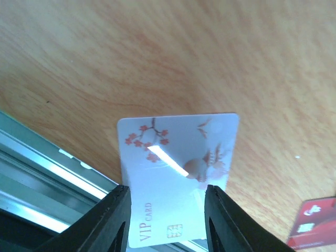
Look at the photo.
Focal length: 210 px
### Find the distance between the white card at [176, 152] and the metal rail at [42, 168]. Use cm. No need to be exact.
7 cm.

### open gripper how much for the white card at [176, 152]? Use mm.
53 mm.

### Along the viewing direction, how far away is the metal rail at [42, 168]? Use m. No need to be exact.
0.10 m.

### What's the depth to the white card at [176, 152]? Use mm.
94 mm.

